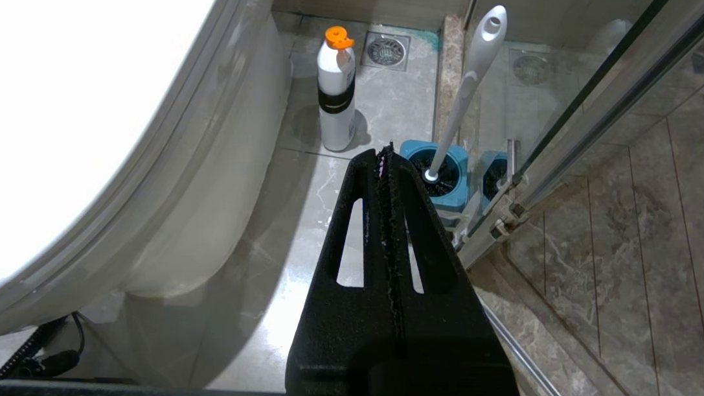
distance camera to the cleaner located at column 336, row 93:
638 mm
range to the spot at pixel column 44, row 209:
281 mm
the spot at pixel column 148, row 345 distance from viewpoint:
659 mm
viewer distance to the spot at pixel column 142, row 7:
345 mm
